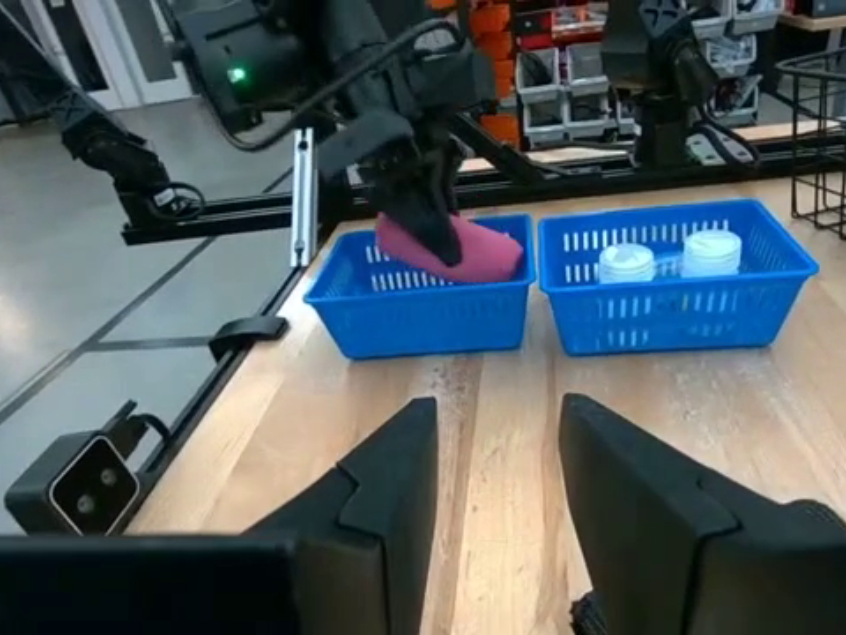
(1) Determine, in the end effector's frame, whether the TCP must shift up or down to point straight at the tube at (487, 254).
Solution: down
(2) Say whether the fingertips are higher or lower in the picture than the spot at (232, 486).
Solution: higher
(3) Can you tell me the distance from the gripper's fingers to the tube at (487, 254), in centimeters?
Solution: 28.3 cm
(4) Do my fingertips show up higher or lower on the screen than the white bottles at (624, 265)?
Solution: lower
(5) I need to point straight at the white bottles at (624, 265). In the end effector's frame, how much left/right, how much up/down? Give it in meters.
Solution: right: 0.100 m, then down: 0.034 m
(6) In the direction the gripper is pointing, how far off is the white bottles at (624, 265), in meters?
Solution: 0.241 m
